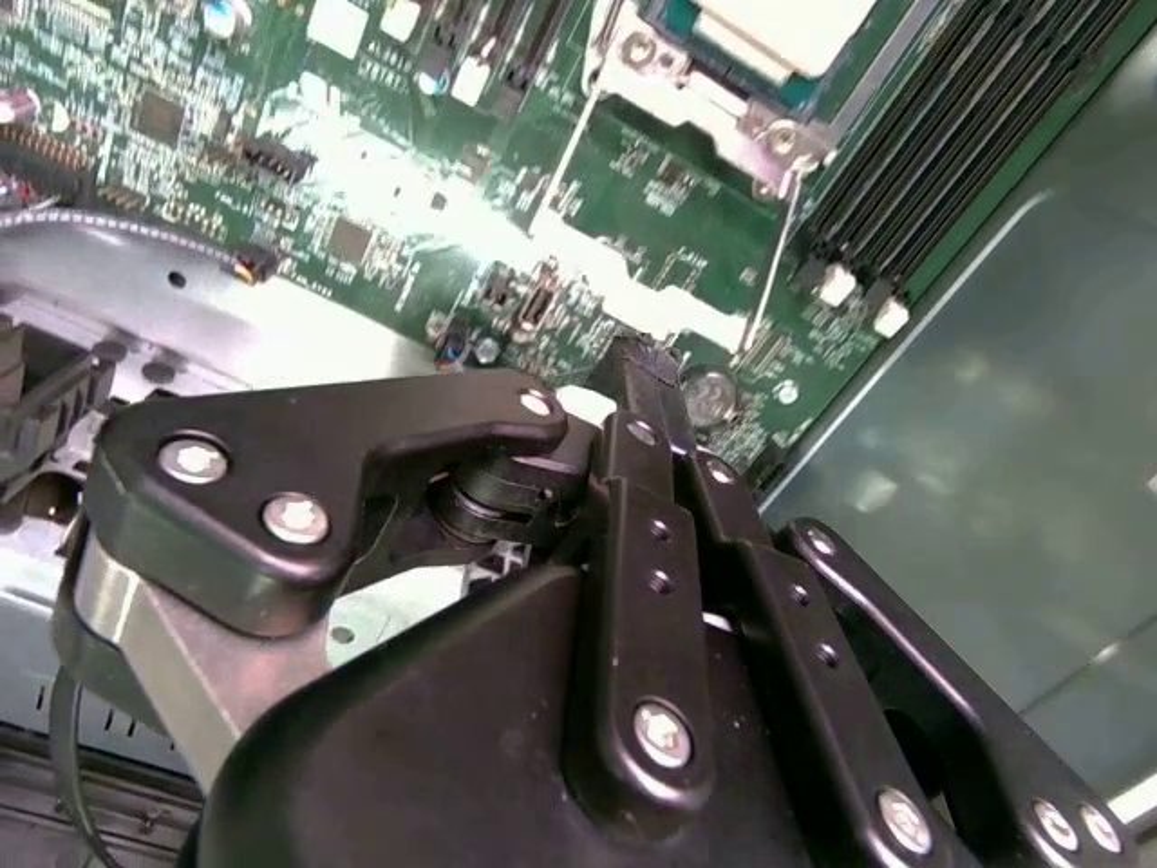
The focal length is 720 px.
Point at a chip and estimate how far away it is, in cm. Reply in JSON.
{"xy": [158, 116], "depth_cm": 19.7}
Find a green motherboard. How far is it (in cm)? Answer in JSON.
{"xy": [404, 216], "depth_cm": 21.1}
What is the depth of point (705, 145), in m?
0.200
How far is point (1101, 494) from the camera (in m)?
0.145
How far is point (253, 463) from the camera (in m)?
0.075
